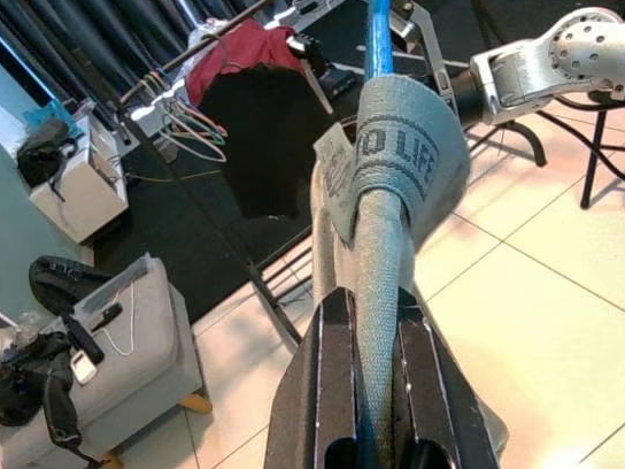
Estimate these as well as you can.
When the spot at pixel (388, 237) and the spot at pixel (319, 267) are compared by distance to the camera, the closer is the spot at pixel (388, 237).
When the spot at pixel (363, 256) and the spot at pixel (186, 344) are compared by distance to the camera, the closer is the spot at pixel (363, 256).
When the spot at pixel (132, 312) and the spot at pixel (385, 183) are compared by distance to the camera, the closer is the spot at pixel (385, 183).
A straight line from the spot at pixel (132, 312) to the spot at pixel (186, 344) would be 0.164 m long.
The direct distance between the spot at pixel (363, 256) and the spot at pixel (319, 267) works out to 0.049 m.
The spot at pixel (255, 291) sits 1.528 m from the camera.
